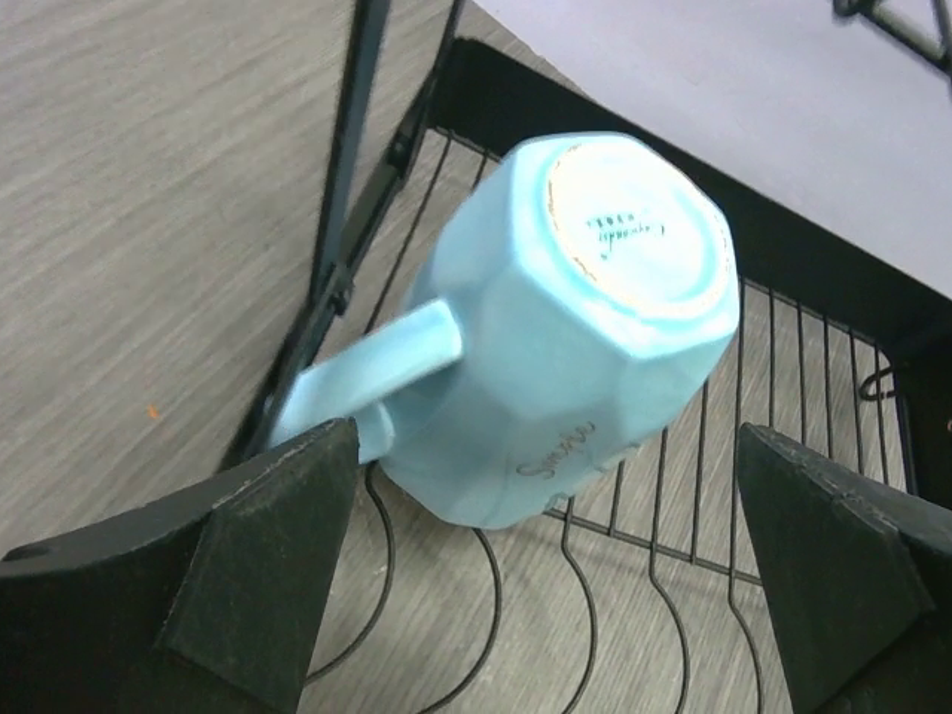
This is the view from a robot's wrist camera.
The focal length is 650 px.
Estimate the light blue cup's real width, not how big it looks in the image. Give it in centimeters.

Around 6.6 cm.

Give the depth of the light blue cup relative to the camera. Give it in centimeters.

Around 13.3 cm.

